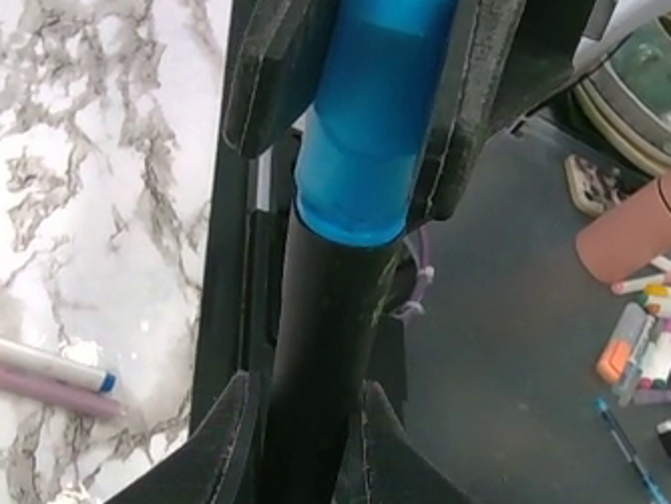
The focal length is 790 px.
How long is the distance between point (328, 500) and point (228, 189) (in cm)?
45.1

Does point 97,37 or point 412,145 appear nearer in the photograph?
point 412,145

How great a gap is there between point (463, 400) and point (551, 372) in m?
0.120

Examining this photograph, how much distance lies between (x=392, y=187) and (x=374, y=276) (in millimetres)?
15

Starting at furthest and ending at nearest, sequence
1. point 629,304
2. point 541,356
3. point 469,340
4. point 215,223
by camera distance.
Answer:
point 629,304
point 541,356
point 469,340
point 215,223

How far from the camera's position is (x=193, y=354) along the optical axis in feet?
1.575

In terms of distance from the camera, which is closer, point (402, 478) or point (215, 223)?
point (402, 478)

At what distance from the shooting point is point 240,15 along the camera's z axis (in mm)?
688

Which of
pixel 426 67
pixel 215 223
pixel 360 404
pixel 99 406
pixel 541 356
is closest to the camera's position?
pixel 426 67

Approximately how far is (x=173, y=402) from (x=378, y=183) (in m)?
0.384

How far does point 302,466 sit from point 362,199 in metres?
0.050

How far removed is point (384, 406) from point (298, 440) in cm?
1.5

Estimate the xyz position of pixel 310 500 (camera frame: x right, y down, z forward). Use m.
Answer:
(-0.004, 0.042, 0.130)

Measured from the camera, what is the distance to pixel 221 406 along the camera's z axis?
12.1cm

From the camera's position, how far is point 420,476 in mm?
92

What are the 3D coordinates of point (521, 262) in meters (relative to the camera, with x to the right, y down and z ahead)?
(0.174, 0.010, 0.734)

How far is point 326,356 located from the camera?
0.374 ft

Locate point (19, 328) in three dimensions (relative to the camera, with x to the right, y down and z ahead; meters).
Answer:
(-0.172, 0.042, 0.425)

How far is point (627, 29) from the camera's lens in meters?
0.469

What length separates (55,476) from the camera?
1.291ft

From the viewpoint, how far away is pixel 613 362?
28.23 inches

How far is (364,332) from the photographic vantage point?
0.113 meters
